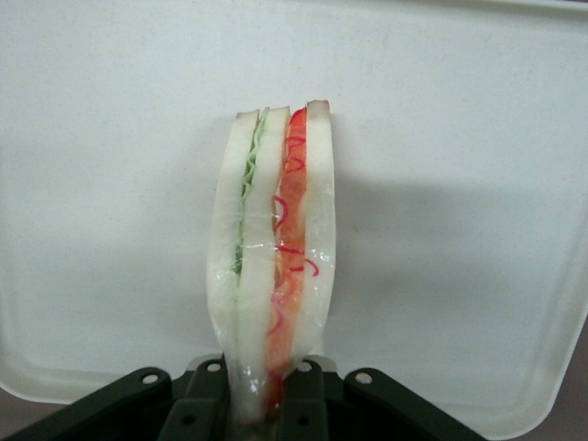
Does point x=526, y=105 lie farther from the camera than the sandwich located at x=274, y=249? Yes
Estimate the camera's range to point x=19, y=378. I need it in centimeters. 24.2 centimeters
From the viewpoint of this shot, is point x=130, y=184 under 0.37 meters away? Yes
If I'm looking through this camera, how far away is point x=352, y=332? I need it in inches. 9.2 inches
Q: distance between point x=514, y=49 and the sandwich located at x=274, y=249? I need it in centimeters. 16.5 centimeters
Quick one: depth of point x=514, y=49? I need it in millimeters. 184 millimeters
